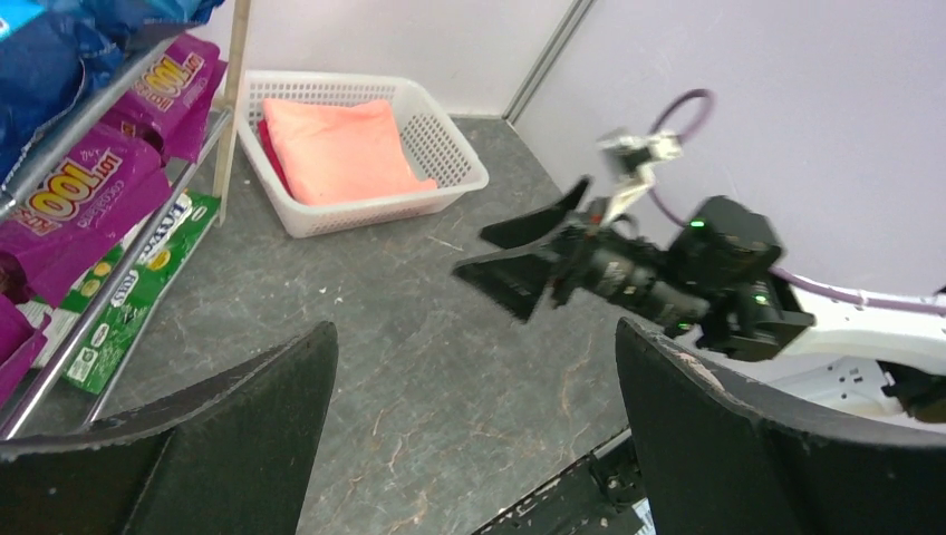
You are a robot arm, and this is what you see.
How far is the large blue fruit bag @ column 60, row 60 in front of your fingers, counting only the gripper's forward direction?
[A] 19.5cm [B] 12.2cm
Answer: B
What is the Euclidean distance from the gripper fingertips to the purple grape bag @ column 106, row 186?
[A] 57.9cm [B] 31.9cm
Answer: B
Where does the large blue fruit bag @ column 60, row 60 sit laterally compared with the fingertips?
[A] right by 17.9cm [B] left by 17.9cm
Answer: B
